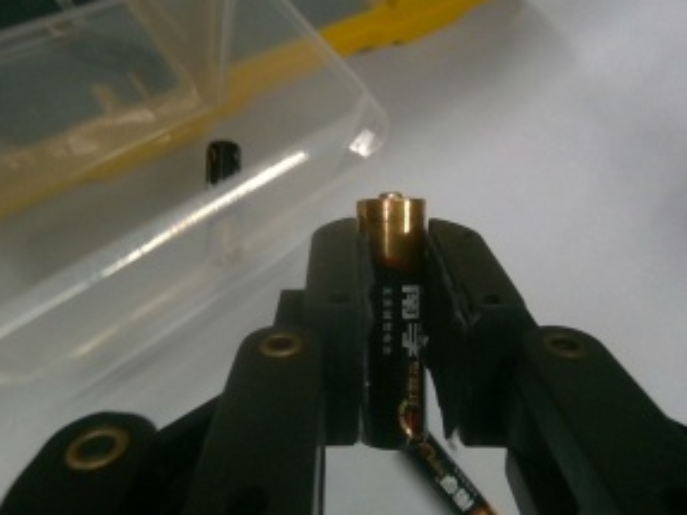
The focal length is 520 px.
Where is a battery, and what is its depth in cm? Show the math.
Location: (388, 214)
Opposite edges: (391, 192), (391, 446)
Size in the image = 446 - 192 = 254 px
Physical size ≈ 4.5 cm
Depth = focal length * physical size / size in the image = 520 * 4.5 / 254 = 9.2 cm
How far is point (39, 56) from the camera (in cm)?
14.4
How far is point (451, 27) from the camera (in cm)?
33.3
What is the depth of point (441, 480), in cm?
19.9
